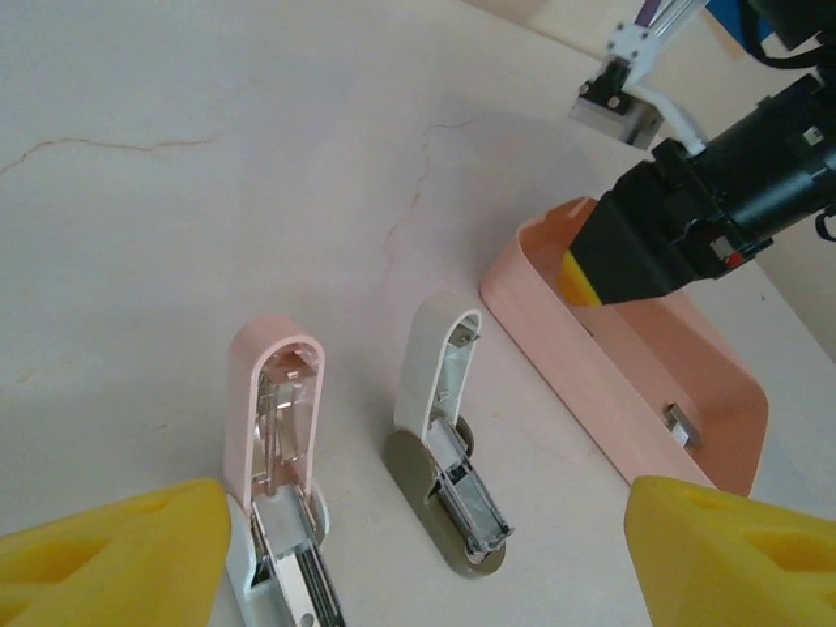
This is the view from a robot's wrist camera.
**What's the forward offset of the salmon tray at pixel (587,393) from the fingertips along the tool axis? Answer in a sentence.**
Along the tool axis, the salmon tray at pixel (587,393) sits beyond the tool tip by 6.1in.

**The salmon tray at pixel (587,393) is on the left or the right of the end effector? Answer in a sentence.**
To center on the salmon tray at pixel (587,393), the arm must translate right.

